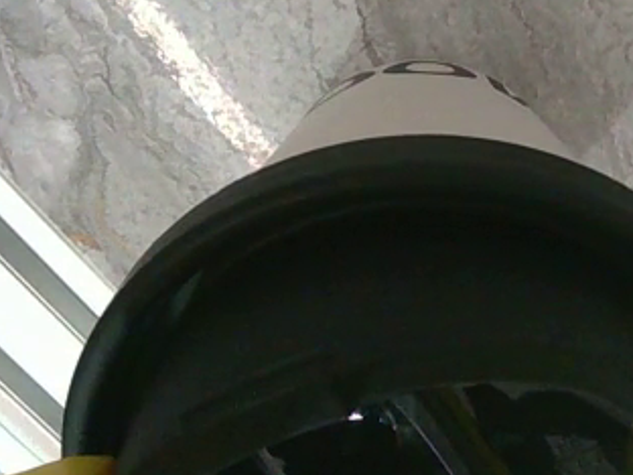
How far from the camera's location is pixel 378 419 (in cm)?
7.5

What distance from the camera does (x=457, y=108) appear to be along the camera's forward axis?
0.118 m

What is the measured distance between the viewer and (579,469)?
0.075m

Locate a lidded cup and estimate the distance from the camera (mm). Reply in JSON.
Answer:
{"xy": [408, 250], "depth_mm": 78}

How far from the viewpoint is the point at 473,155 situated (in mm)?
79

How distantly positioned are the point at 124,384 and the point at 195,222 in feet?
0.071

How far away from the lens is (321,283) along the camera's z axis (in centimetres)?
7.8

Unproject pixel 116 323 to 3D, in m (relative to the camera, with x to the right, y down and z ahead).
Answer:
(-0.021, 0.009, 0.090)

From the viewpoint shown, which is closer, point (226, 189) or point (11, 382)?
point (226, 189)

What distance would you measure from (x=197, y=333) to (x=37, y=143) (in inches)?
5.47

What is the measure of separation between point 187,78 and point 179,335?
0.118 m

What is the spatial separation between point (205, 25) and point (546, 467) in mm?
141

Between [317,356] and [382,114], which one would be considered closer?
[317,356]

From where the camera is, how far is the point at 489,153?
7.9cm

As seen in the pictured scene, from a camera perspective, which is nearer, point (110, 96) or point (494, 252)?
point (494, 252)

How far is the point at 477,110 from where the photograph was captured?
11.9 cm

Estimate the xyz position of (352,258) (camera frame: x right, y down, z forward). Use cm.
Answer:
(0.4, 0.2, 7.9)

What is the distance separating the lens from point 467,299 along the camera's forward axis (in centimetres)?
7.2
